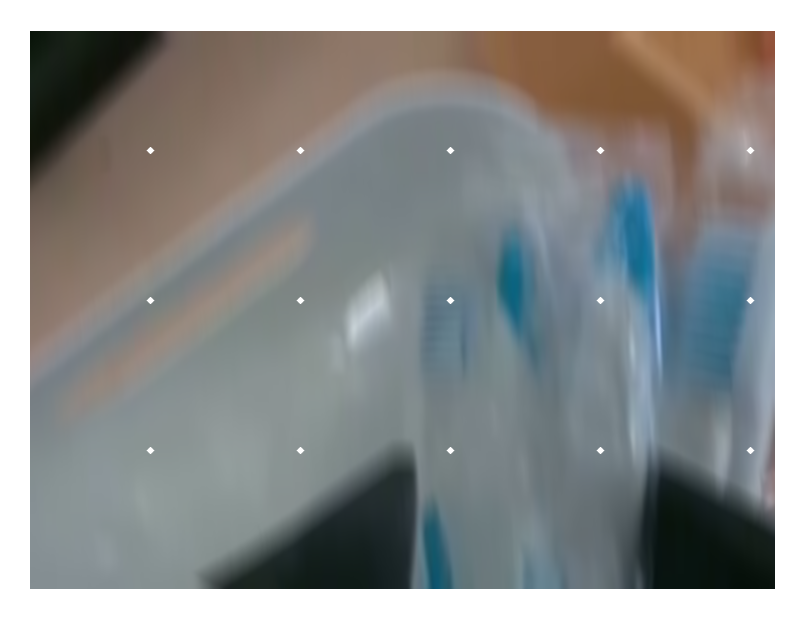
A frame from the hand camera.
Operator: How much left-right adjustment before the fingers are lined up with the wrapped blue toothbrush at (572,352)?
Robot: right 0.005 metres
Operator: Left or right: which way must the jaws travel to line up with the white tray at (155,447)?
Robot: left
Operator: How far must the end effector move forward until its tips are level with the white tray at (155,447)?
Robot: 0.053 metres
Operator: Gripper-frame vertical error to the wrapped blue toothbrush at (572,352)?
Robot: up 0.026 metres
